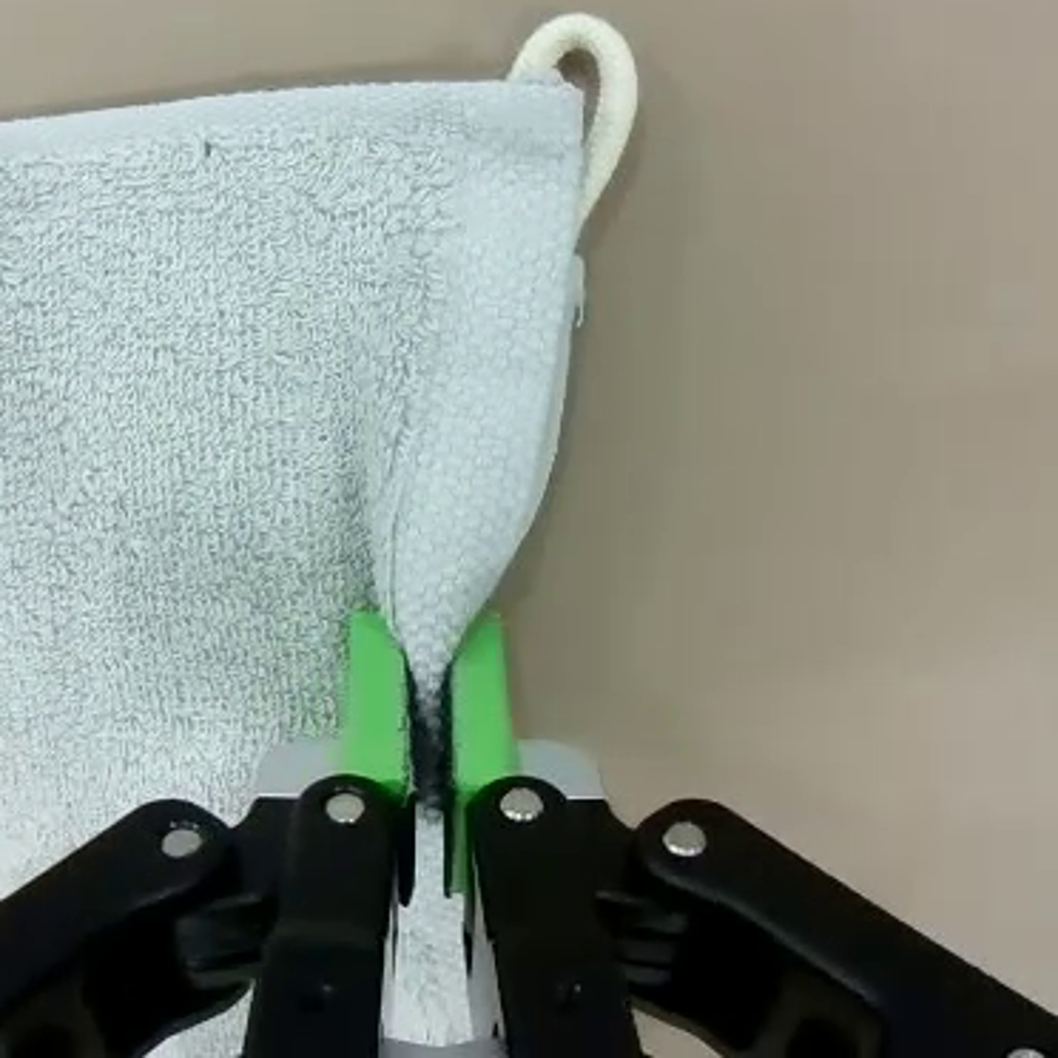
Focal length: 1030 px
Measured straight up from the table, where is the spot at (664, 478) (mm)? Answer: 0mm
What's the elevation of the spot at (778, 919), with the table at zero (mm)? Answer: 75mm
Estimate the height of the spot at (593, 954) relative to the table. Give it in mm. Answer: 79mm
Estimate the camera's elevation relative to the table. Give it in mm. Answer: 153mm
